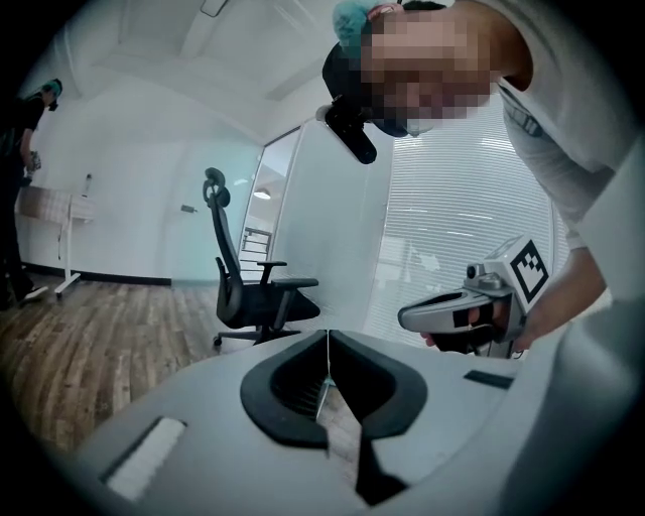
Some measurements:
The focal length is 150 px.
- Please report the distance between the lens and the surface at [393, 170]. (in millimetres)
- 940 millimetres
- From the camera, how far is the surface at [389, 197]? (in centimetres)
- 95.1 centimetres
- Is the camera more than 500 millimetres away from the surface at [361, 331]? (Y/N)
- Y
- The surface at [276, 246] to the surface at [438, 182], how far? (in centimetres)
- 152.3 centimetres
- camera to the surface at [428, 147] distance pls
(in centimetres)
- 79.4 centimetres
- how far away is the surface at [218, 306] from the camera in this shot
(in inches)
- 28.6 inches
